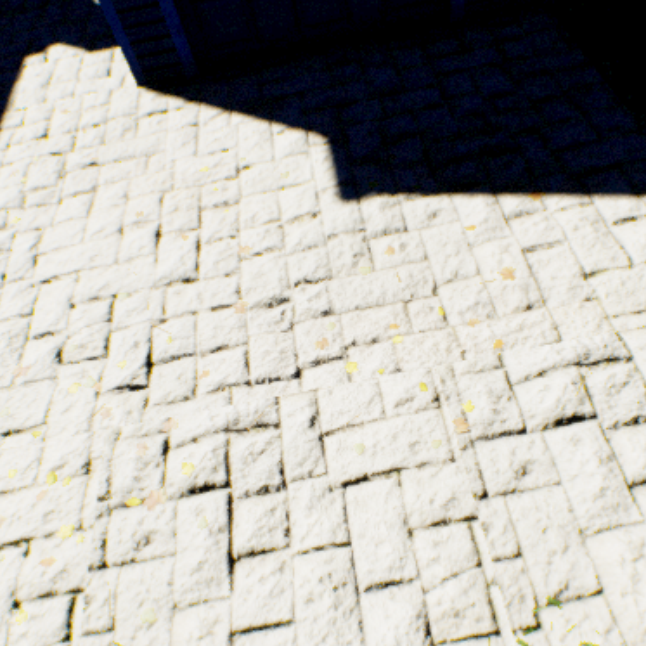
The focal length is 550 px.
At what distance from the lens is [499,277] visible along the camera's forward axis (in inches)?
175

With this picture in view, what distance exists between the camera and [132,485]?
3.84 metres

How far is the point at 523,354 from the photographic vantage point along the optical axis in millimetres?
3968

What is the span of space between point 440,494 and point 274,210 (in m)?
3.18

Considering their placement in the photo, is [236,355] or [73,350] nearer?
[236,355]

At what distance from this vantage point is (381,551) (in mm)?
3264

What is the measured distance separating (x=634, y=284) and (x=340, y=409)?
8.06 feet

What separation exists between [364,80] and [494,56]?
1491 mm

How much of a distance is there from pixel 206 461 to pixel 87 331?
178 cm

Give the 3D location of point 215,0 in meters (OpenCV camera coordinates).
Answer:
(-1.20, -3.63, 6.71)

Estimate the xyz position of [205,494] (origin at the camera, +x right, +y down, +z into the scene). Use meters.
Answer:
(-0.79, 1.17, 3.70)

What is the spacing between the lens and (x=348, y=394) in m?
4.00

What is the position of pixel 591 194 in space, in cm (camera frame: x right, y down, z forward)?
(236, -110, 486)

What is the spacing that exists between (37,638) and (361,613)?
1980mm

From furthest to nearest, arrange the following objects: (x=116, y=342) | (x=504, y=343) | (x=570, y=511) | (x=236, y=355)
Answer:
(x=116, y=342)
(x=236, y=355)
(x=504, y=343)
(x=570, y=511)

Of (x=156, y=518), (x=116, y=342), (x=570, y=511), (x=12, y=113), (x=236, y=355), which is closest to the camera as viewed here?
(x=570, y=511)

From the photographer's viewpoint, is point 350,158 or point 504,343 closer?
point 504,343

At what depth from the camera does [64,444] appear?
4.15 m

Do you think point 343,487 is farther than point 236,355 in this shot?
No

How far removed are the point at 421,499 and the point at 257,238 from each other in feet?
9.45

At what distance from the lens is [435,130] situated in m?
5.79

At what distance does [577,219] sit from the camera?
15.5ft

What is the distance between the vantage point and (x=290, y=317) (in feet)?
14.9
